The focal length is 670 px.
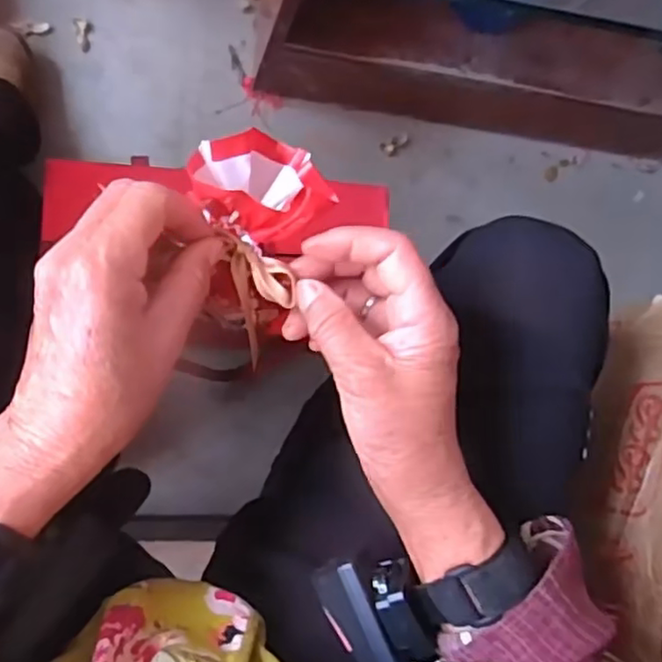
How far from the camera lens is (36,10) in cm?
72.6

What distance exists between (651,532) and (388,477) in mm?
231

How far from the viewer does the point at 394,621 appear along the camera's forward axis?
312mm

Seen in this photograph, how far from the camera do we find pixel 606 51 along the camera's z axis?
0.745 m

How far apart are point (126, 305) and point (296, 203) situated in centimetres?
9.7

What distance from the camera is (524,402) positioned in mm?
393

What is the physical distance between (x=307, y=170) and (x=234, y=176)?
0.037m

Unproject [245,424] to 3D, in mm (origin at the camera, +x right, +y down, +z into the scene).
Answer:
(-102, 105, 739)

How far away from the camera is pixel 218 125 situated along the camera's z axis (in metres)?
0.787

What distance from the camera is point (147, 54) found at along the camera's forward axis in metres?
0.764

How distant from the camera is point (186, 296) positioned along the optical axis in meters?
0.296

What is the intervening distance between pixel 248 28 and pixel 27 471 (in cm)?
66.9

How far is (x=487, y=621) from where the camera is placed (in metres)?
0.308

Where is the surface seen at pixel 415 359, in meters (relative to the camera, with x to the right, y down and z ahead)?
(0.036, 0.013, 0.313)

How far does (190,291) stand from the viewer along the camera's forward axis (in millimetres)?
298

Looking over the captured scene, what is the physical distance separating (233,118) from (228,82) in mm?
41

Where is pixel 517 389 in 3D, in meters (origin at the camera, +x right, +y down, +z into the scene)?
(0.104, 0.034, 0.397)

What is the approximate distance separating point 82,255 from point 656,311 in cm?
48.8
